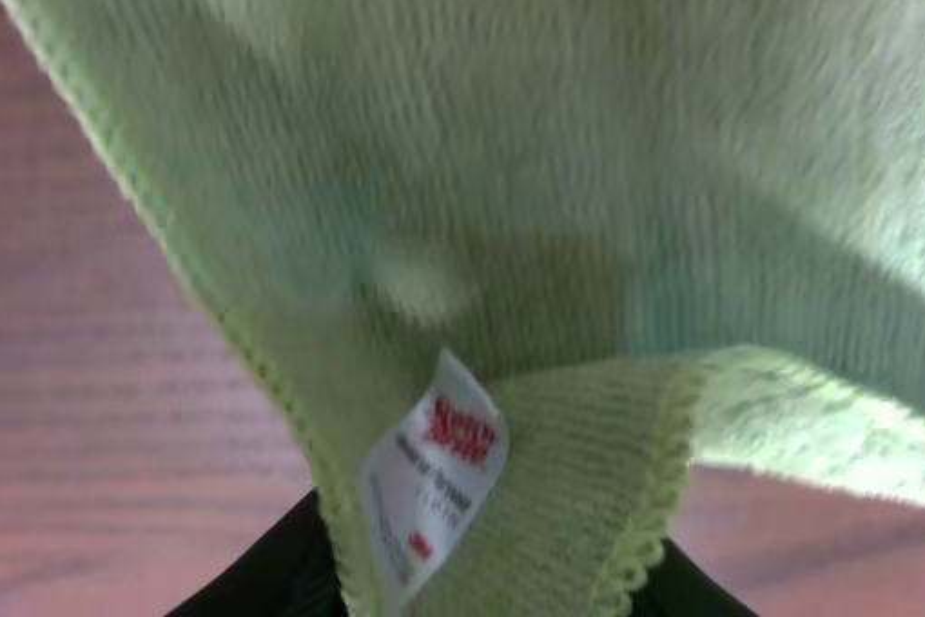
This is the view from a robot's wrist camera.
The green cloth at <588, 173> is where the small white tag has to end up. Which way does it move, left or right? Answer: right
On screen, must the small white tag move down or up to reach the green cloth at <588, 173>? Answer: up
